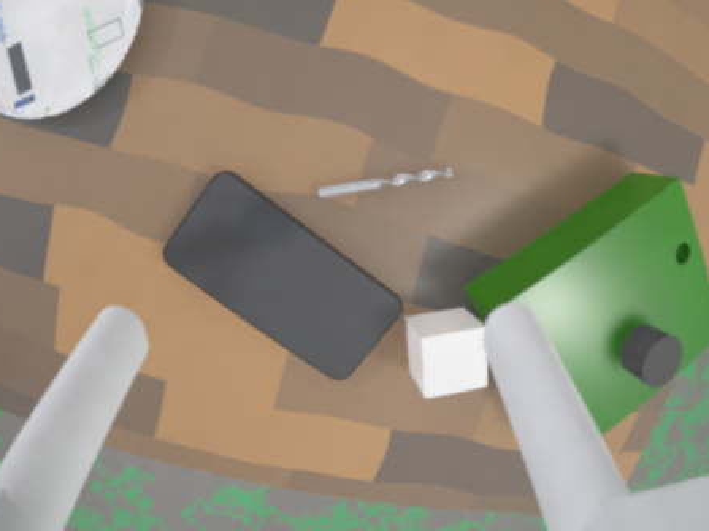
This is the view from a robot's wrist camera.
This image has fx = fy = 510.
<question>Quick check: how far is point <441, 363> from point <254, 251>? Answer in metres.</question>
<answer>0.14 metres</answer>
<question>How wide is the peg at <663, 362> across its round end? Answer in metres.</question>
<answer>0.04 metres</answer>
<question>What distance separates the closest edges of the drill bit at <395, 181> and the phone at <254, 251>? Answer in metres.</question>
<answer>0.02 metres</answer>
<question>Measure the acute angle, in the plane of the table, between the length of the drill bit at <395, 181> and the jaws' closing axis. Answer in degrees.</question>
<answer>8 deg</answer>
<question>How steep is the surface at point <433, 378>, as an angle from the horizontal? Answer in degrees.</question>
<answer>1 deg</answer>
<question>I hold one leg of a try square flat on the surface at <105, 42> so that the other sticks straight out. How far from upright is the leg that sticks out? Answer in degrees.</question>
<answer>1 deg</answer>
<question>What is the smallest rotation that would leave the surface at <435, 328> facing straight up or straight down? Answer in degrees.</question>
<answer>89 deg</answer>
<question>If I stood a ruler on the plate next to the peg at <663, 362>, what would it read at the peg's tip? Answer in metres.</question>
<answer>0.03 metres</answer>
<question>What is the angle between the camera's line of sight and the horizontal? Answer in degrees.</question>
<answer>75 deg</answer>
